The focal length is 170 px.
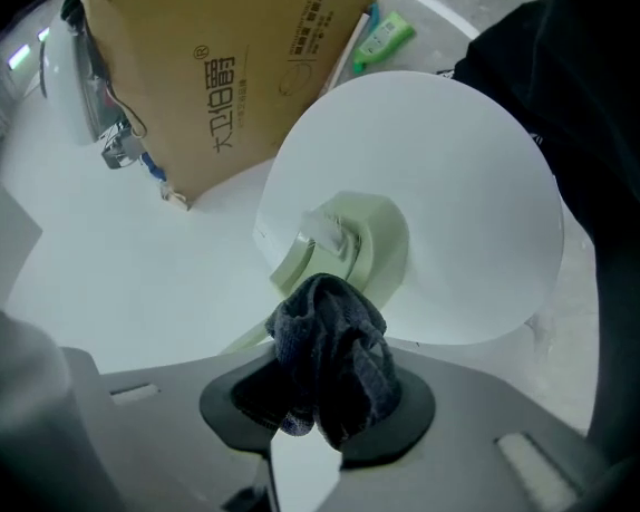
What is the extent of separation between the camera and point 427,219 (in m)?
0.13

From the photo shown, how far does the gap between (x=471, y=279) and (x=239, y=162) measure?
33.27 inches

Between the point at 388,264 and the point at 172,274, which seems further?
the point at 172,274

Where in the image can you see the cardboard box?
[203, 81]

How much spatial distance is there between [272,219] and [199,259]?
18.92 inches

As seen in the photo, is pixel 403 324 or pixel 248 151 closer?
pixel 403 324

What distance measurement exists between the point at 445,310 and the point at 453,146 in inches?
7.02

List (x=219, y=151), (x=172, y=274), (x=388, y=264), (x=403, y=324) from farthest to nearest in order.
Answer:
1. (x=172, y=274)
2. (x=219, y=151)
3. (x=403, y=324)
4. (x=388, y=264)

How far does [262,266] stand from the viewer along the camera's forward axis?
2.419ft

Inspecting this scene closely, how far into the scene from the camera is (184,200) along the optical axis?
54.5 cm

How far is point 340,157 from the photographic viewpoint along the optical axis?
6.00 inches

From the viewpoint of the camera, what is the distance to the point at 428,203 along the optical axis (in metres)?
0.12

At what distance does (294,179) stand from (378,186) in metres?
0.12

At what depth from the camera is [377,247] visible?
0.12 meters

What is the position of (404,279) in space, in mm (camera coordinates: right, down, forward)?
(103, 29, 191)

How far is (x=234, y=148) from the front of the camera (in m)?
0.54

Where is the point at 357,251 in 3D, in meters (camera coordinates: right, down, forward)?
(0.029, -0.003, 0.129)

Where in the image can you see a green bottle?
[387,36]

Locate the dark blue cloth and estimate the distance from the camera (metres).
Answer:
[331, 349], 0.077 metres

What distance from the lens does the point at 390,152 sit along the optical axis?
0.383ft
